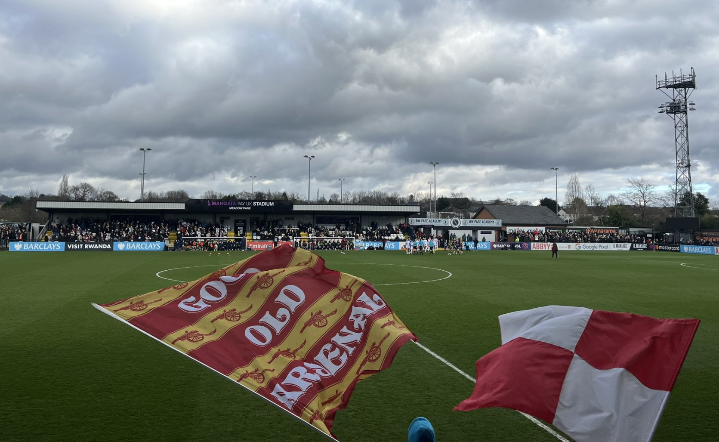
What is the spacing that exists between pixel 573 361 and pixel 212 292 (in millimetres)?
4006

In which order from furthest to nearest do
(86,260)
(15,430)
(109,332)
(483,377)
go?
(86,260) > (109,332) > (15,430) > (483,377)

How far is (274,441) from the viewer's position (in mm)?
6679

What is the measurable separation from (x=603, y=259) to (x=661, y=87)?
37.7 meters

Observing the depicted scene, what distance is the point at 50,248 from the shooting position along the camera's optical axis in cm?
5303

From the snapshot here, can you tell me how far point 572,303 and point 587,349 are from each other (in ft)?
48.2

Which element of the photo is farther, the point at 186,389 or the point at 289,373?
the point at 186,389

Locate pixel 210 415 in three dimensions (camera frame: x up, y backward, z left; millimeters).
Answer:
(-2898, -7600, 2228)

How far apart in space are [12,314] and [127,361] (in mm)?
7451

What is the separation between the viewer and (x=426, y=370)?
9981 millimetres

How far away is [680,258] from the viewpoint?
155ft

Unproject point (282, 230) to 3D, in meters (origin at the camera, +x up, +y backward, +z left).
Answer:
(-1.35, -68.29, 10.41)

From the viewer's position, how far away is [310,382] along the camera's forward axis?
17.0 ft

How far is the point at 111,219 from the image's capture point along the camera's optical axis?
69186mm

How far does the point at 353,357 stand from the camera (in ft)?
18.7

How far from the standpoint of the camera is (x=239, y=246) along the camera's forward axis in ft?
188

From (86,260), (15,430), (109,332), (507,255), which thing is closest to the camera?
(15,430)

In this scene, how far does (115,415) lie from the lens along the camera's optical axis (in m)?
7.47

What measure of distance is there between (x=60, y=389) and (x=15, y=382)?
100cm

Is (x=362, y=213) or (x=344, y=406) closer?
(x=344, y=406)

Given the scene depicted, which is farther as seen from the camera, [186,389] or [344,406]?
[186,389]

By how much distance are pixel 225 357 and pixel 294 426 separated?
2663mm

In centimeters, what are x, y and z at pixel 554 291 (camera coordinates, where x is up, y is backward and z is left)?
(-297, -2145, -820)
